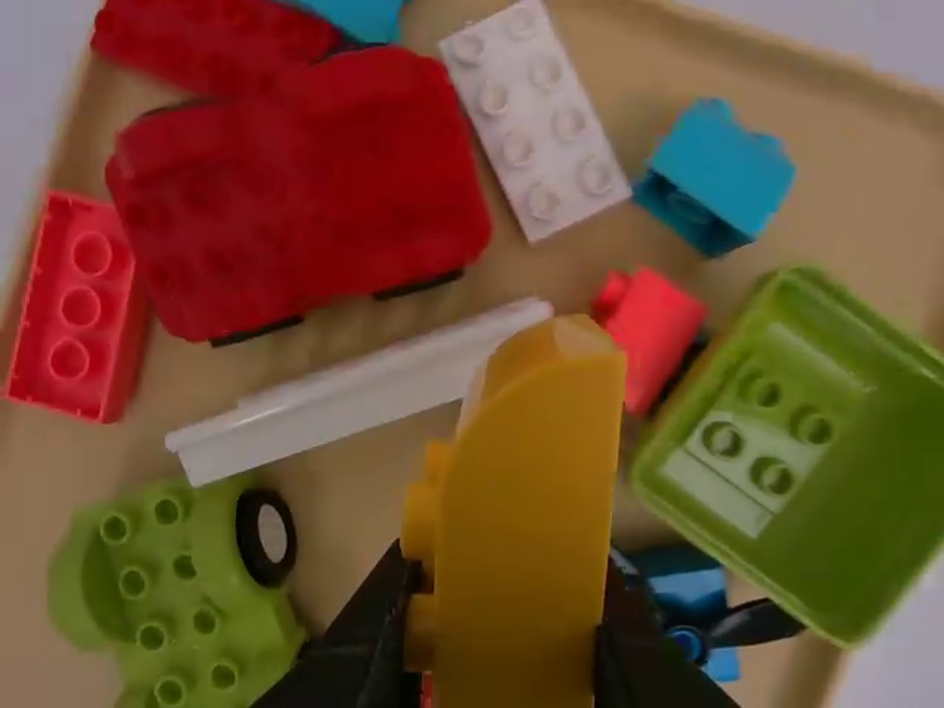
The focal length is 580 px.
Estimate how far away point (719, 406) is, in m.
0.14
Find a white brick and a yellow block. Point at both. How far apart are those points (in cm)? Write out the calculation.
White brick: pixel (534, 120), depth ≈ 16.5 cm
Yellow block: pixel (534, 503), depth ≈ 6.0 cm
Gap in the image plane ≈ 8.5 cm
Depth gap = 16.5 − 6.0 = 10.5 cm
Straight-line distance = √(gap in the image plane² + depth gap²) = √(8.5² + 10.5²) = 13.5 cm
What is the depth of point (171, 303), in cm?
15.4
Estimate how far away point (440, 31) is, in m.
0.17
